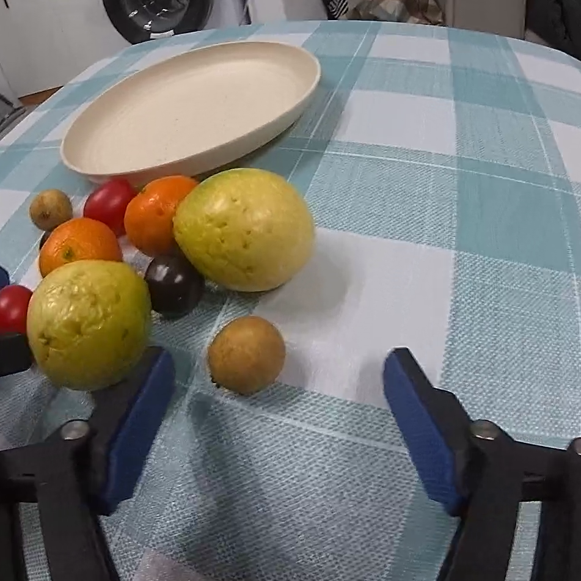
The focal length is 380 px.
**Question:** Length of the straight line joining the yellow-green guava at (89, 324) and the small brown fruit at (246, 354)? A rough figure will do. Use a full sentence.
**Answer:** The segment joining the yellow-green guava and the small brown fruit has a length of 5 cm.

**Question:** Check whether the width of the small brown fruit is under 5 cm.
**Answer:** Yes

